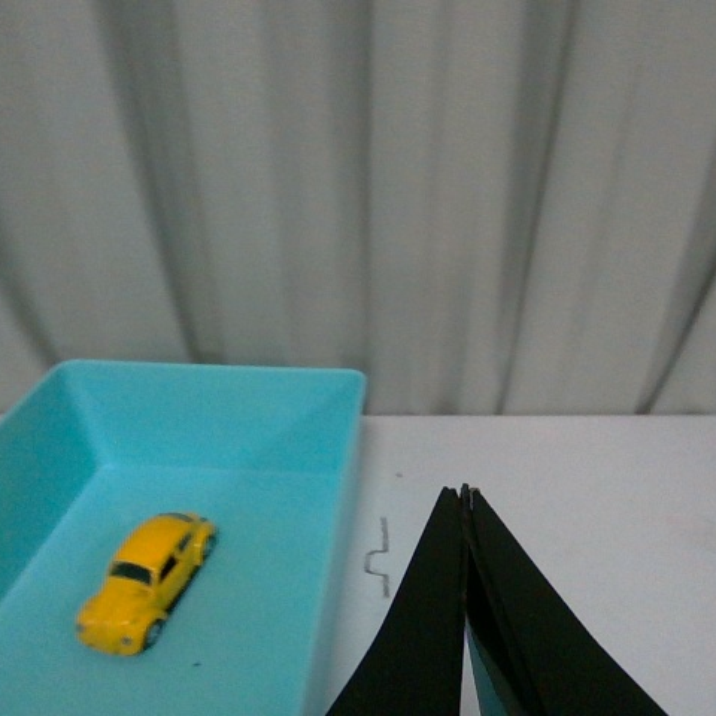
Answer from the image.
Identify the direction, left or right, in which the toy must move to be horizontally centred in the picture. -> right
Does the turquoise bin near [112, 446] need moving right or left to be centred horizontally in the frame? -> right
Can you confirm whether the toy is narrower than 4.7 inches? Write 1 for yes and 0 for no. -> 1
